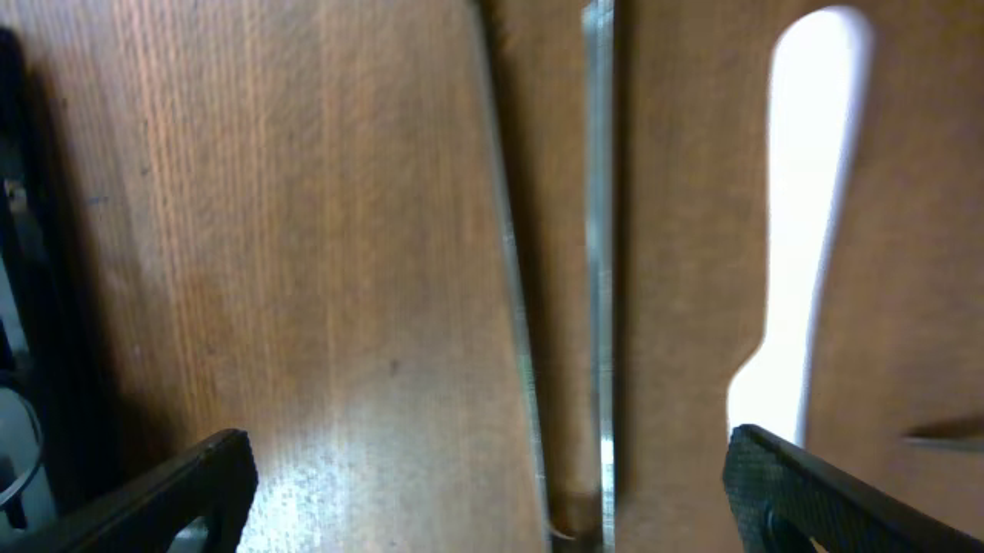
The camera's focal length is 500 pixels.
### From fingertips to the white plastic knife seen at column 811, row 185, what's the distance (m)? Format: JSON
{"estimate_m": 0.124}

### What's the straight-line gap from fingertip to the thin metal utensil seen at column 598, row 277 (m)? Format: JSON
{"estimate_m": 0.079}

